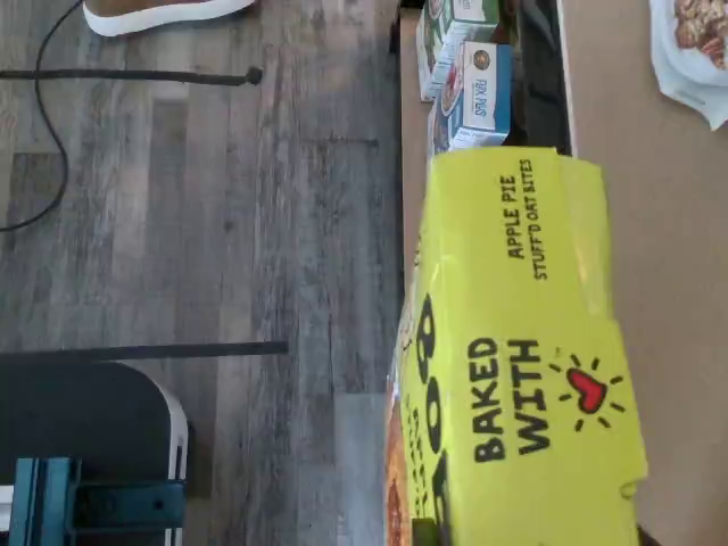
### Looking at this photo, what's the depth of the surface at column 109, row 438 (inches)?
26.0 in

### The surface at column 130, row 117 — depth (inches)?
44.7 in

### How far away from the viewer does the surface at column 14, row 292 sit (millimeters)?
1033 mm

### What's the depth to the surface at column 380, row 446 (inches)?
39.9 in

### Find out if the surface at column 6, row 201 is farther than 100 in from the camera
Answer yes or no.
no

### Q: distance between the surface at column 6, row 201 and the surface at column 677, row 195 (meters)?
1.028 m

